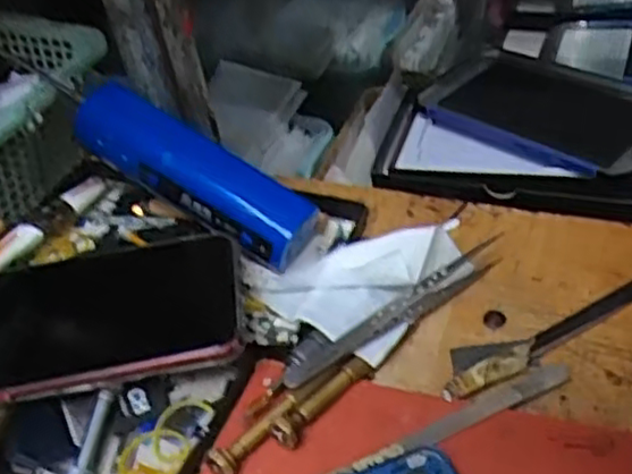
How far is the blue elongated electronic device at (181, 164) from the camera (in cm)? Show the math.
Edges: (79, 104), (306, 245)
Actual size ≈ 13.9 cm
Size in the image = √((306 − 79)² + (245 − 104)²) = 267 px
Focal length ≈ 770 px
Depth = focal length × actual size ÷ size in the image = 770 × 13.9 ÷ 267 = 40.1 cm
